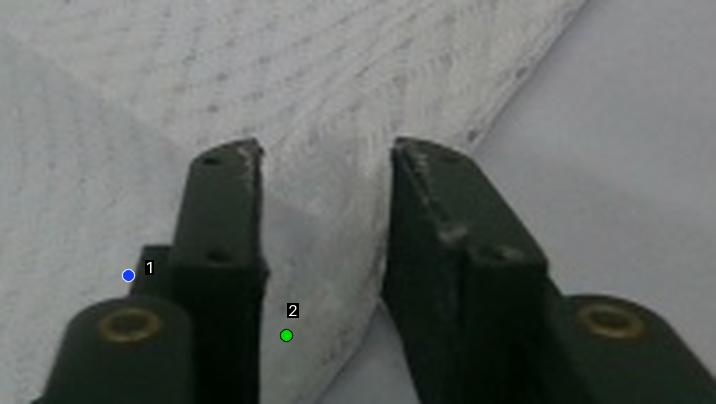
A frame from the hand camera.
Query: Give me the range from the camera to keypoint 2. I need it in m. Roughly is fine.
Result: 0.10
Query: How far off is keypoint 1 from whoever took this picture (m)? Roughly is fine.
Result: 0.11
